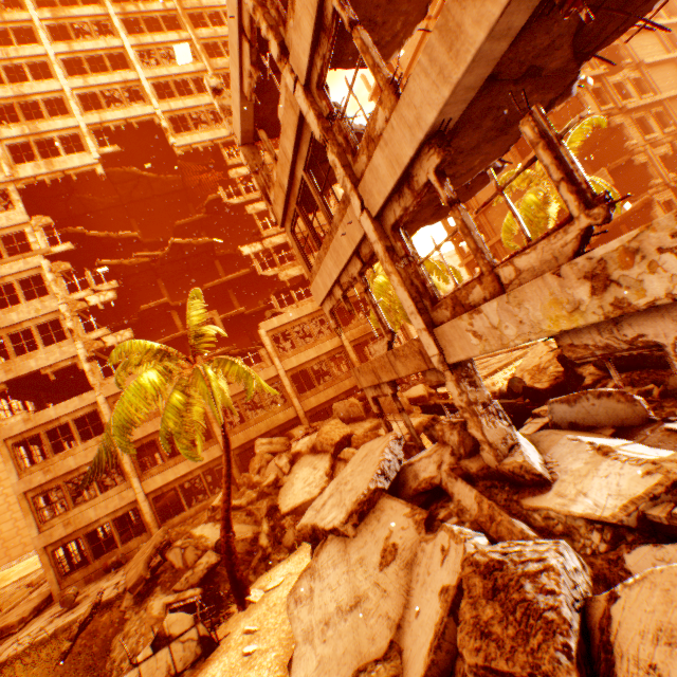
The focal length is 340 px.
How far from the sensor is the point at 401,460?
27.1 ft

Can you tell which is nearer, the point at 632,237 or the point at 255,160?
the point at 632,237

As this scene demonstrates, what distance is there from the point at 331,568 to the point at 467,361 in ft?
15.3

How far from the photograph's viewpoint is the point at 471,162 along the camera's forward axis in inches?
245

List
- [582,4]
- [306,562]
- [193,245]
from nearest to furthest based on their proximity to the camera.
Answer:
1. [582,4]
2. [306,562]
3. [193,245]

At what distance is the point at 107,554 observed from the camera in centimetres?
1817

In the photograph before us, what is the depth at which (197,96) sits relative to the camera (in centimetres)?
2589

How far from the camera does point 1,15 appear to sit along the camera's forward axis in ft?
76.6

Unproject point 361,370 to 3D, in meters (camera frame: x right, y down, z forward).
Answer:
(0.68, 0.96, 10.08)

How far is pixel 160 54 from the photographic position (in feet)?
88.6

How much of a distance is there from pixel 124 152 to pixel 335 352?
75.7 feet

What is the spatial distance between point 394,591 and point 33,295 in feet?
95.2

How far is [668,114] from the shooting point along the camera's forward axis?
25484mm

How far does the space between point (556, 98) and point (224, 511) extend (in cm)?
1164

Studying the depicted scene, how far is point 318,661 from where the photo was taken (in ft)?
16.8

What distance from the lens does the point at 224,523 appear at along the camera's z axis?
9.38m

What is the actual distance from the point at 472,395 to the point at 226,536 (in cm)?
768

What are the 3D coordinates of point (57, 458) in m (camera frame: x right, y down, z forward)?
(-15.41, 6.59, 18.58)

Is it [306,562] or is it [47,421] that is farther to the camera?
[47,421]

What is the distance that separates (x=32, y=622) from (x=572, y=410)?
2382cm

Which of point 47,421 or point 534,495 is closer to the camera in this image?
point 534,495

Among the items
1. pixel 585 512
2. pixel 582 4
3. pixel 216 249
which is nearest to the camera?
pixel 582 4

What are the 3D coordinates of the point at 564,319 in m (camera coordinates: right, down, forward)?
(2.52, -0.21, 3.78)
